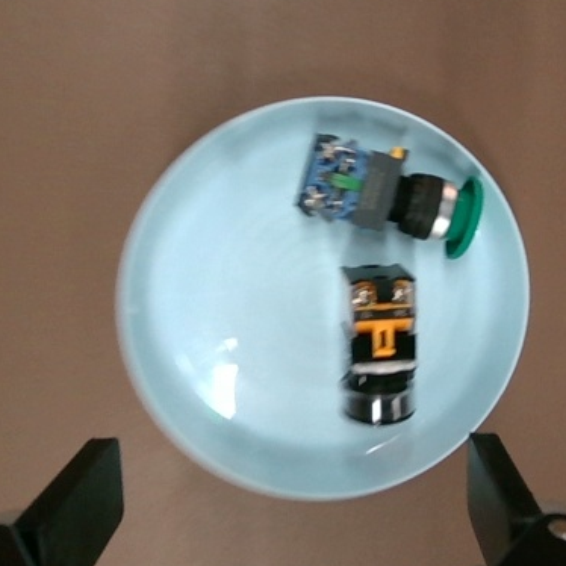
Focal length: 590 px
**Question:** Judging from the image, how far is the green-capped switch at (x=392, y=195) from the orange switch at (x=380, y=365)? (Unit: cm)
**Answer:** 7.3 cm.

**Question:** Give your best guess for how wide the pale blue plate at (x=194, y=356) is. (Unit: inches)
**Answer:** 7.3 in.

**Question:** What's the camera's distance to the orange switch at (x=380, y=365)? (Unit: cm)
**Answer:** 25.4 cm.

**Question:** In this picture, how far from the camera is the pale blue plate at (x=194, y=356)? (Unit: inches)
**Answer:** 10.9 in.

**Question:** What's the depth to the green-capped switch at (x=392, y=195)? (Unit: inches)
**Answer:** 9.9 in.

